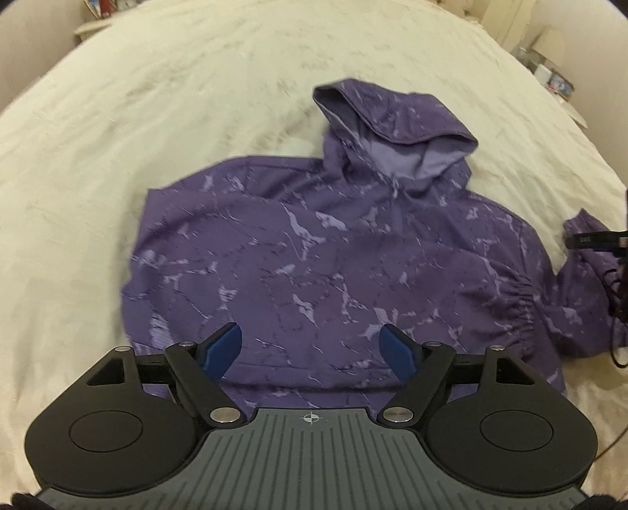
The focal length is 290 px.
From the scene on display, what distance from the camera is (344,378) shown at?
211 mm

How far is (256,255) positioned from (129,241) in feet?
0.415

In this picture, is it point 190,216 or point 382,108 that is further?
point 382,108

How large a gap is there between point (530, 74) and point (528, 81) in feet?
0.537

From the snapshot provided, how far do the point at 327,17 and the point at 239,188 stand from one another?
0.634 meters

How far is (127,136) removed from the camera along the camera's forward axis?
0.948ft

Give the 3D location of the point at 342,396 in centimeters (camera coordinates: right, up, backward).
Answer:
(2.1, -9.8, -21.1)

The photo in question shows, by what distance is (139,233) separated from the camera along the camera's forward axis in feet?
0.730

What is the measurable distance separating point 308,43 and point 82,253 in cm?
53.7

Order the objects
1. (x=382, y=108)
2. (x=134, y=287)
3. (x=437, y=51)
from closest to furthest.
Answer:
1. (x=134, y=287)
2. (x=382, y=108)
3. (x=437, y=51)

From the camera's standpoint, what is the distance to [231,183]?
27.1cm

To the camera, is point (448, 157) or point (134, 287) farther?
point (448, 157)

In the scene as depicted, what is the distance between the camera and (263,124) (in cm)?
33.9

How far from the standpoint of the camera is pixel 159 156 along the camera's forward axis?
11.19 inches

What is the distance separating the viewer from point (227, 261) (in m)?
0.234

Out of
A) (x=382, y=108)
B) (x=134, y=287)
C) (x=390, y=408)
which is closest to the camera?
(x=390, y=408)

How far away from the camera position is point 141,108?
1.022ft

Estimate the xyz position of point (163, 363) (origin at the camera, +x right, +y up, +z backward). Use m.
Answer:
(-0.052, -0.032, -0.087)

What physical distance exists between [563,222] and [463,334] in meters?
0.311

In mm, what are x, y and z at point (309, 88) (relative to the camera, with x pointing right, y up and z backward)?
(-9, 282, -395)

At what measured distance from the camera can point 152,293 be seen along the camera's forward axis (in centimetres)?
19.5

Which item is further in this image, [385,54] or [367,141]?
[385,54]

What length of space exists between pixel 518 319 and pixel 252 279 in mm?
263
